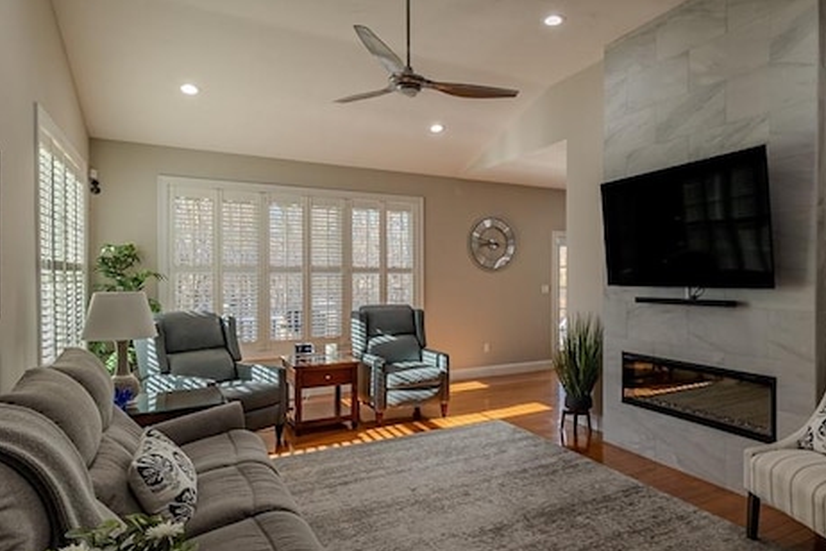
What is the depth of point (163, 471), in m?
2.084
